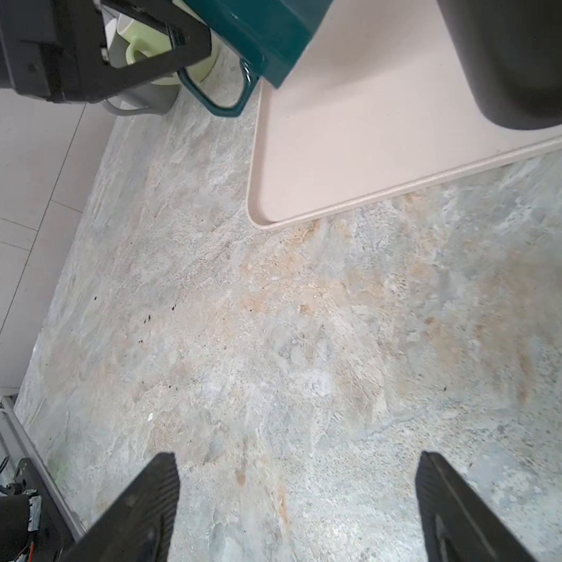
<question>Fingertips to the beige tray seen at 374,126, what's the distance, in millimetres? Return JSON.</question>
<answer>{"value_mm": 243}</answer>
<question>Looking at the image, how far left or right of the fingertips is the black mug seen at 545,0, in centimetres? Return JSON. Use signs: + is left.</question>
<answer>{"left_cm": -9.4}</answer>
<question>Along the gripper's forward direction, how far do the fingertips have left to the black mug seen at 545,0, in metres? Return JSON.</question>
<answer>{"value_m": 0.102}</answer>
